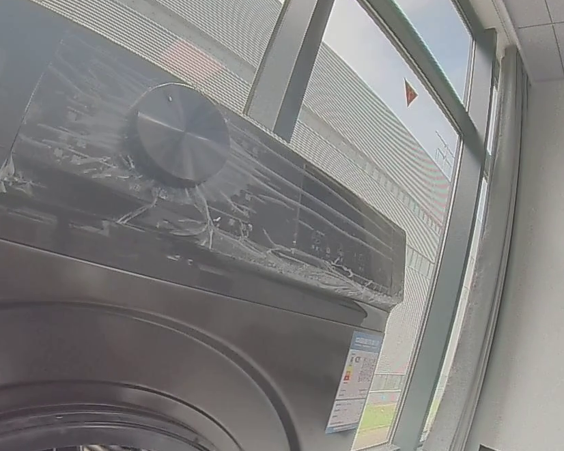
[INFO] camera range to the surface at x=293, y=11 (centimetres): 109.7
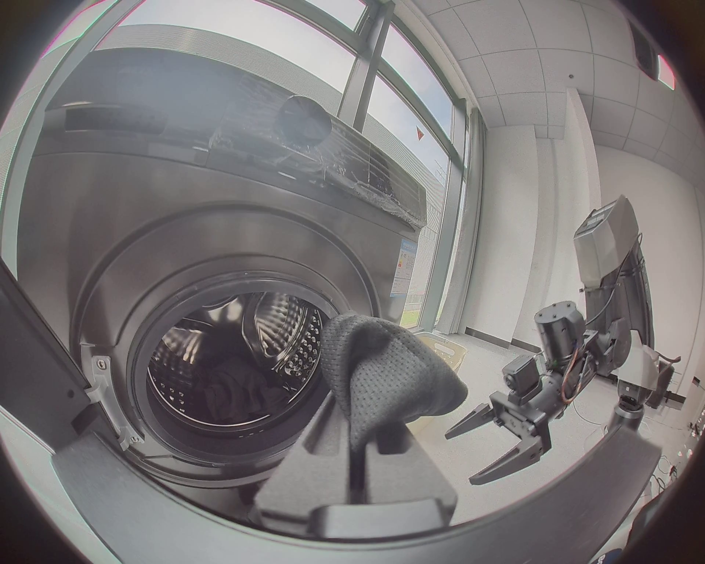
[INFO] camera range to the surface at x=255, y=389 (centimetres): 32.8
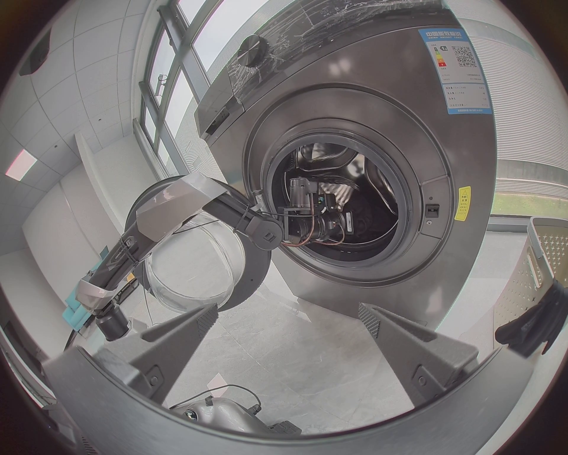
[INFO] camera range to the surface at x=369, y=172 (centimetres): 45.3
